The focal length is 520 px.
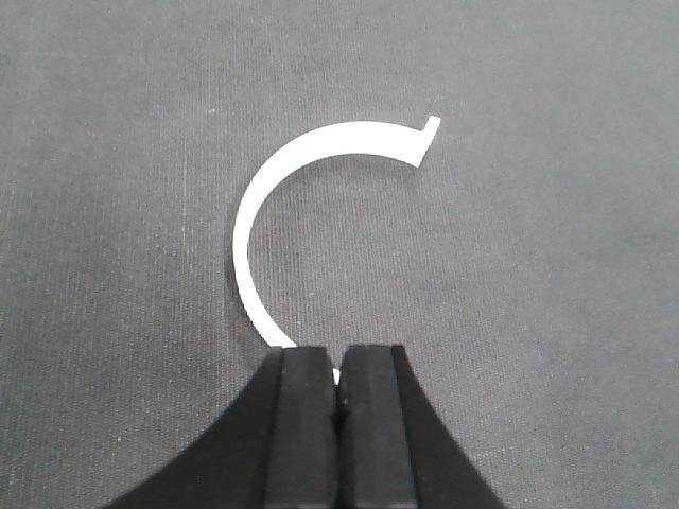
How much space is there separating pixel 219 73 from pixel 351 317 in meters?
0.18

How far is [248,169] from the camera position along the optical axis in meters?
0.32

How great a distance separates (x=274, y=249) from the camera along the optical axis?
0.30 meters

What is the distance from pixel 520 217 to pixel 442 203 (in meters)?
0.05

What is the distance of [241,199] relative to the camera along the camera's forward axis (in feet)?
1.04

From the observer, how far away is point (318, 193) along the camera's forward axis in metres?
0.32

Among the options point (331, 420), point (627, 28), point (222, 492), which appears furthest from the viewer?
point (627, 28)

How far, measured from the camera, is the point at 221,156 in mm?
317

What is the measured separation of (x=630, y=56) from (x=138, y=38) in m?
0.37

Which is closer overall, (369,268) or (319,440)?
(319,440)

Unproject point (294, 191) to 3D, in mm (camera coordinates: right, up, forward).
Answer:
(-18, 25, 316)

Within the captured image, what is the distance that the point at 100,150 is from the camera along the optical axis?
306 millimetres

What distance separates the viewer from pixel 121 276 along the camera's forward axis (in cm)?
27.8

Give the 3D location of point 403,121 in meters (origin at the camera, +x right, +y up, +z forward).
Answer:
(0.053, 0.074, 0.350)

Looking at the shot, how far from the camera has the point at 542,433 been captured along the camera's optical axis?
0.27 meters

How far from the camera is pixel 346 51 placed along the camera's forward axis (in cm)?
36.9

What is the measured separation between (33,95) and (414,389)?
0.31 m

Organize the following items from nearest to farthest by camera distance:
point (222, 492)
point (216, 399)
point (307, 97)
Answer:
point (222, 492)
point (216, 399)
point (307, 97)

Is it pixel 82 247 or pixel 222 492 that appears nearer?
pixel 222 492

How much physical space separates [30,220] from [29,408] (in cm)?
9.8

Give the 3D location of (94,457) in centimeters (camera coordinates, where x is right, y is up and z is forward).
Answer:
(-10.4, -10.2, 23.9)

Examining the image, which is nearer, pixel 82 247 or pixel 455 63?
pixel 82 247

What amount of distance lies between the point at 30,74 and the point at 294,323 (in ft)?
0.72
